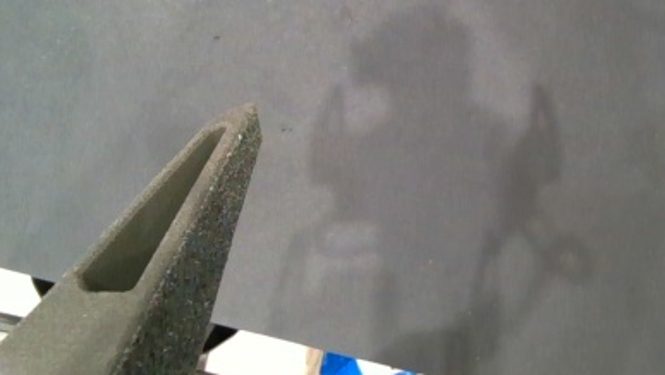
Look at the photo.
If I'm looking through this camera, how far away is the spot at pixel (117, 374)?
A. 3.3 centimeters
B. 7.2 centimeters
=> B
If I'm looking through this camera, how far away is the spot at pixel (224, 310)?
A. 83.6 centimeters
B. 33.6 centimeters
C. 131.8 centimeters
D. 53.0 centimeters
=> B
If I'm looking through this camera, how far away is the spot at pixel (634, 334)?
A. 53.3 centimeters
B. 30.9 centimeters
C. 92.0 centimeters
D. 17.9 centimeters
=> B
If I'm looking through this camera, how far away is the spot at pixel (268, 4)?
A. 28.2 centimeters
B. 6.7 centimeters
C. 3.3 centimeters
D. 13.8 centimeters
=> A
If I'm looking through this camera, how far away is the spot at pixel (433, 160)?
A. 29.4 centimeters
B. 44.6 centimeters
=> A
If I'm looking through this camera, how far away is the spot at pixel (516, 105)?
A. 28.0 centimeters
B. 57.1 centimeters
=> A
